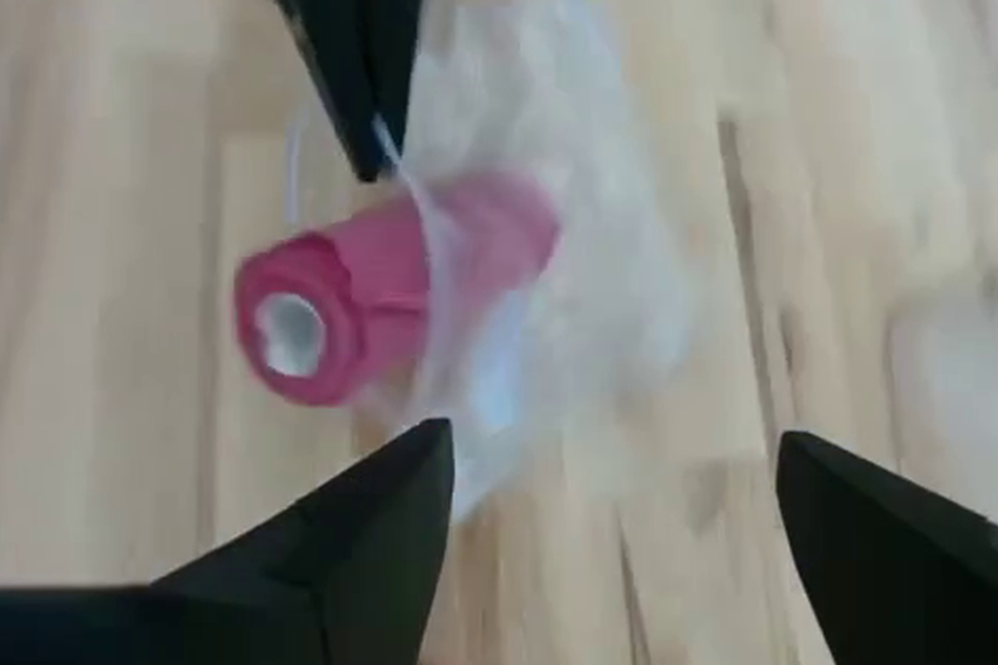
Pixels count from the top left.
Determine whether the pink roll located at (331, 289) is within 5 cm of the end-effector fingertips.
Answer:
No.
